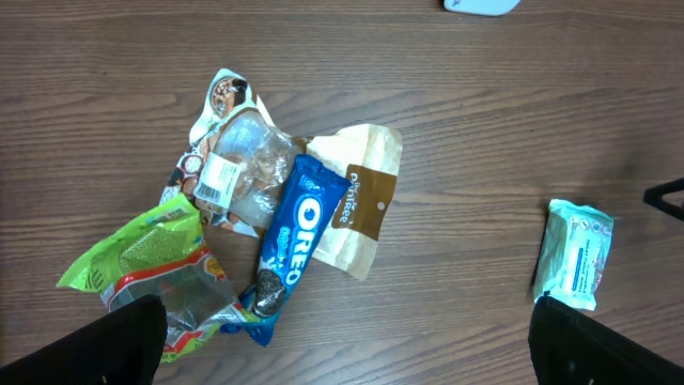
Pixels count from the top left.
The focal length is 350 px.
Query: How far forward, along the gripper's axis, is the snack bag located at (153, 260) from the tips of the jaws? (in centimetres)
Result: ~18.1 centimetres
Query: Which way is the snack bag located at (153, 260) from the gripper, left or right?
Result: left
Query: Horizontally speaking, is the pale green packet located at (578, 234) right of the tool tip?
Result: yes
Query: How far must you still advance to be level with the pale green packet located at (578, 234)? (in centimetres)
Result: ~26.6 centimetres
